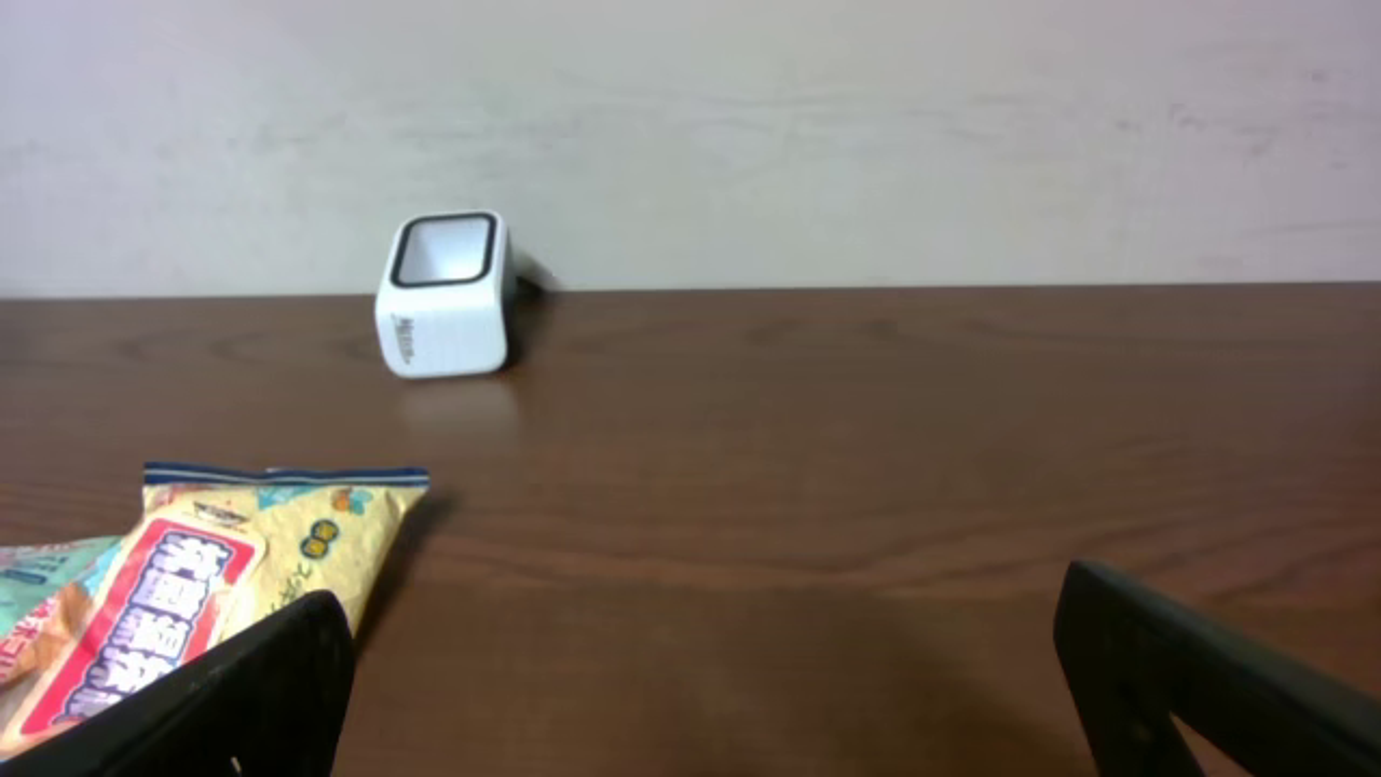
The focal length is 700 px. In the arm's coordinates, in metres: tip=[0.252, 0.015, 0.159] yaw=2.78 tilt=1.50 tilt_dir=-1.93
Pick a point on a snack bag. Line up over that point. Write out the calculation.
Snack bag: at (247, 538)
Spot straight below the gripper: below the image
Error right in the image ≈ -0.203 m
Error up in the image ≈ 0.172 m
Image right, in the arm's axes = (cos(yaw), sin(yaw)) = (cos(2.78), sin(2.78)) = (-0.935, 0.354)
Image up, in the arm's axes = (-sin(yaw), cos(yaw)) = (-0.354, -0.935)
Move = error right · image right + error up · image up = -0.203 · (-0.935, 0.354) + 0.172 · (-0.354, -0.935) = (0.129, -0.233) m
New position = tip + move = (0.252, 0.015) + (0.129, -0.233) = (0.381, -0.218) m
Distance to move = √(0.129² + (-0.233)²) = 0.266 m
Already lined up (within 0.02 m)? 0.266 ≥ 0.02, so no
